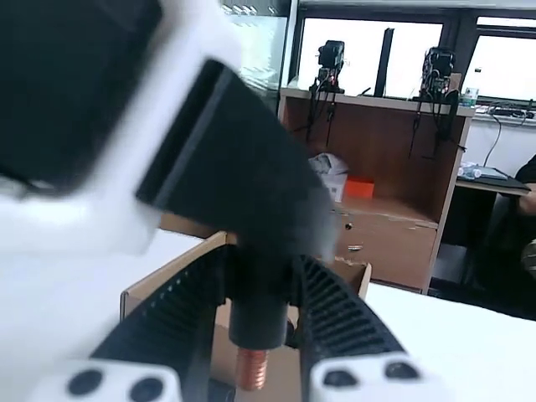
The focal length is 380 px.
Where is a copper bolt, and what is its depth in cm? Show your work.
Location: (252, 362)
Endpoints: (236, 368), (266, 371)
Apparent size = sqrt((266 - 236)^2 + (371 - 368)^2) = 30 px
True size ≈ 1.0 cm
Distance = focal length * true size / apparent size = 380 * 1.0 / 30 = 12.7 cm
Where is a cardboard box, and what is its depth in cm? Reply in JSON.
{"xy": [283, 383], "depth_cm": 22.3}
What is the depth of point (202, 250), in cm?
35.0
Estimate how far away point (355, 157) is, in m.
1.39
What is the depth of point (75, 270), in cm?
38.1
